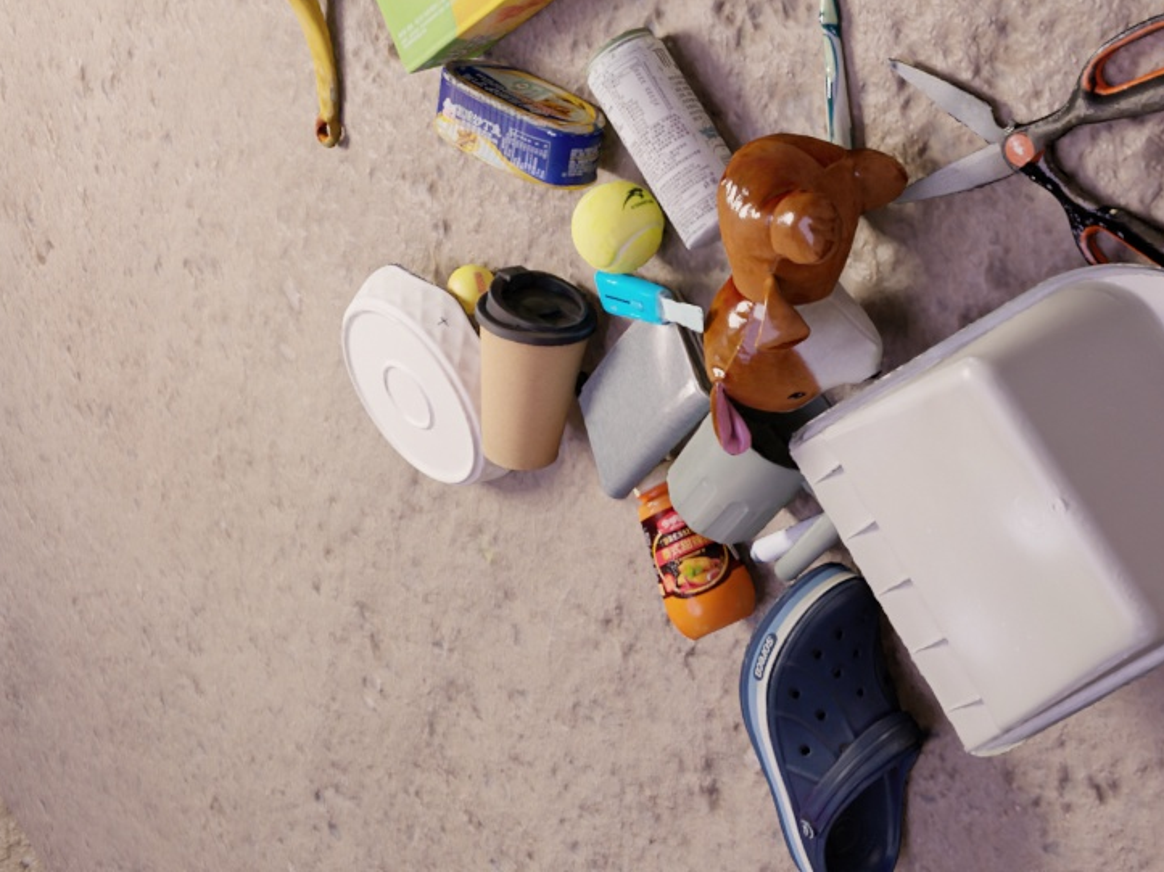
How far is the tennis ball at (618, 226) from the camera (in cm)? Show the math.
Edges: (570, 225), (665, 225)
Real span parallel to the image plane ≈ 6.7 cm
Apparent span = 665 - 570 = 95 px
Focal length ≈ 1480 px
Depth = focal length · real span / apparent span = 1480 · 6.7 / 95 = 104.4 cm
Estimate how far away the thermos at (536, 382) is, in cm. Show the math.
Edges: (551, 273), (492, 464)
Real span parallel to the image plane ≈ 15.3 cm
Apparent span = √((551 - 492)² + (464 - 273)²) = 200 px
Depth = focal length · real span / apparent span = 1480 · 15.3 / 200 = 113.2 cm
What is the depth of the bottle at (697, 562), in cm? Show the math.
Edges: (658, 481), (723, 629)
Real span parallel to the image plane ≈ 11.9 cm
Apparent span = √((723 - 658)² + (629 - 481)²) = 162 px
Depth = focal length · real span / apparent span = 1480 · 11.9 / 162 = 108.7 cm
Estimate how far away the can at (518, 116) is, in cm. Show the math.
Edges: (439, 87), (600, 158)
Real span parallel to the image plane ≈ 12.9 cm
Apparent span = √((600 - 439)² + (158 - 87)²) = 176 px
Depth = focal length · real span / apparent span = 1480 · 12.9 / 176 = 108.5 cm
